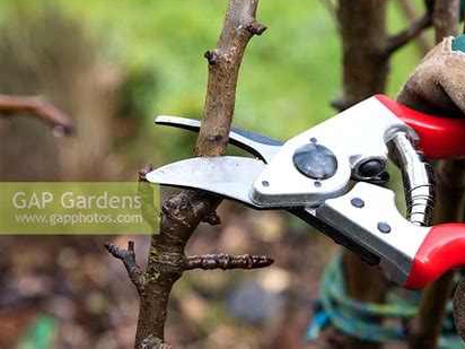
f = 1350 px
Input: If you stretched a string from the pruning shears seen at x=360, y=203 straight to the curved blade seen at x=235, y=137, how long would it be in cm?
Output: about 7.0cm
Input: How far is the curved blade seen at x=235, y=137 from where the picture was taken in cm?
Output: about 61.0cm
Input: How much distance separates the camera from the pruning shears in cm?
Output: about 57.7cm
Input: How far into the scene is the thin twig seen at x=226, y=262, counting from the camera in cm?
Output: about 56.2cm
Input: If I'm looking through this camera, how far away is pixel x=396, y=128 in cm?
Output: about 61.3cm
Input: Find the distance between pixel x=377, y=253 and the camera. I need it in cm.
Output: about 56.7cm
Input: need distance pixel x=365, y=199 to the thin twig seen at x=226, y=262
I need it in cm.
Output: about 6.7cm
